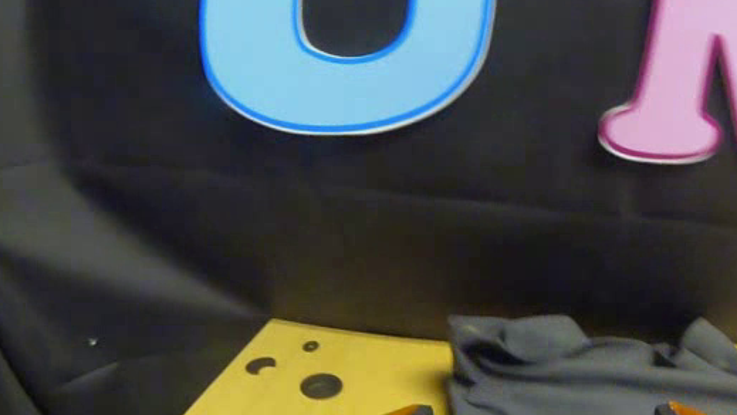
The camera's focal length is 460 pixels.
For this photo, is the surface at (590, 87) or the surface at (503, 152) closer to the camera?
surface at (590, 87)
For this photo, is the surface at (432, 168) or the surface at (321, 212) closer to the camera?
surface at (432, 168)
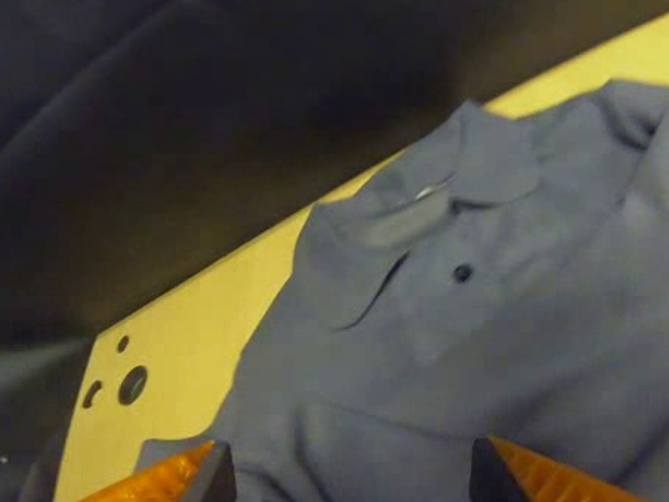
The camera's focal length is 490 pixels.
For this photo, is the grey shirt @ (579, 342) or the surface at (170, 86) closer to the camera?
grey shirt @ (579, 342)
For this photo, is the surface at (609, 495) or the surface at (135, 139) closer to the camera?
surface at (609, 495)
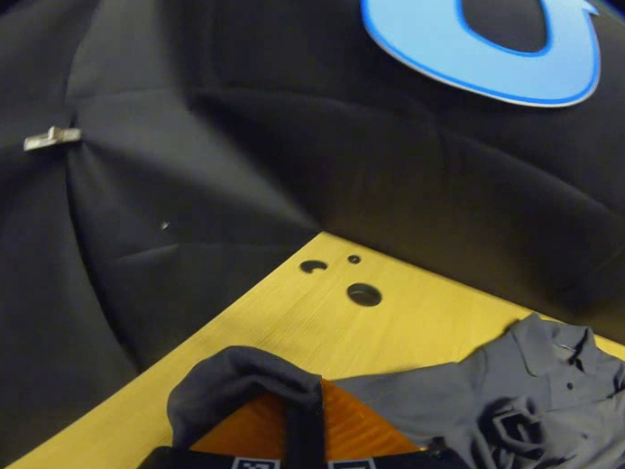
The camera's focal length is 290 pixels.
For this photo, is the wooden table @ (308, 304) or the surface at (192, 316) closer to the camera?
wooden table @ (308, 304)
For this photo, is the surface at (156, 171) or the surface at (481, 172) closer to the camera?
surface at (481, 172)
